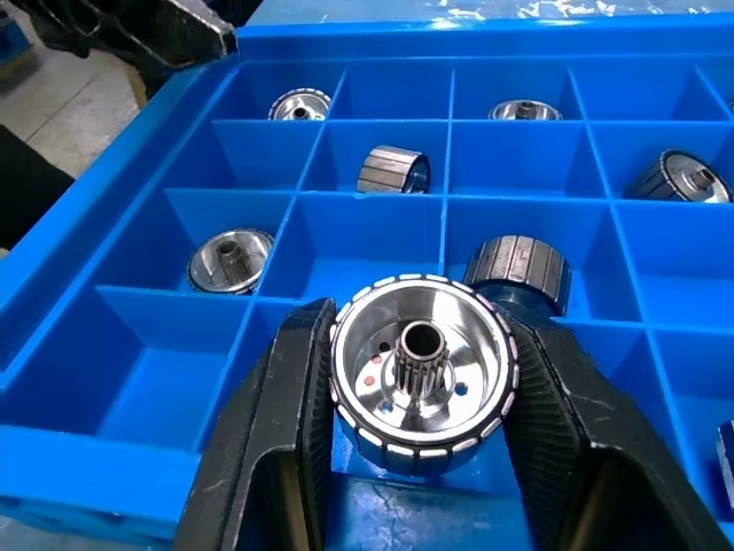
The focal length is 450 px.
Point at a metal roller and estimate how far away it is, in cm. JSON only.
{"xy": [391, 169], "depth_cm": 17.4}
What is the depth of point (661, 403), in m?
0.10
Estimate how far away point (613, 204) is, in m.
0.15
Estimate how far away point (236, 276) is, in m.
0.16
